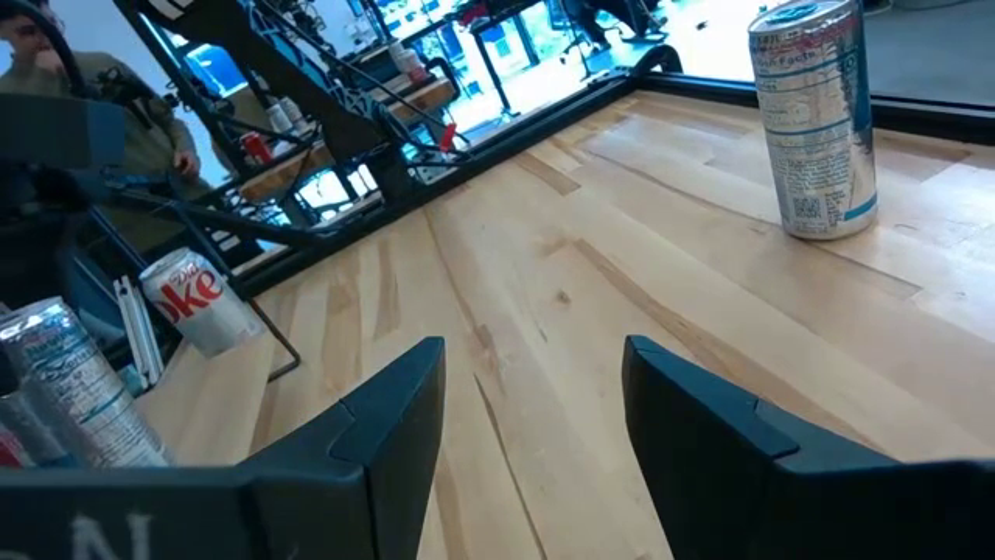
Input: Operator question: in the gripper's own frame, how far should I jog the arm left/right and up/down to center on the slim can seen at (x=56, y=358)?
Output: Left: 24.2 cm, down: 7.5 cm.
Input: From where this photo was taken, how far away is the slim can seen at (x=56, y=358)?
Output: About 26.2 cm.
